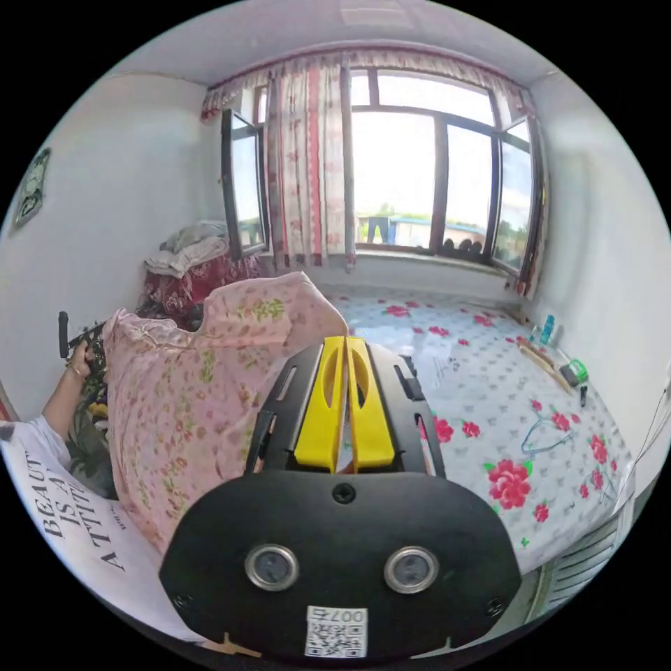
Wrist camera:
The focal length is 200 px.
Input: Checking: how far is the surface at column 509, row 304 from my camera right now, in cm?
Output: 167.8 centimetres
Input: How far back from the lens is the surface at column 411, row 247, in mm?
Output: 1875 millimetres
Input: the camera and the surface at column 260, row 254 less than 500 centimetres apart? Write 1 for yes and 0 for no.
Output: 1
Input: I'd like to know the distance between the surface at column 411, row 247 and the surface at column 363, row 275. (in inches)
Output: 24.8 inches
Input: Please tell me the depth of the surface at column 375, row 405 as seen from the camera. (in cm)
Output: 7.6 centimetres
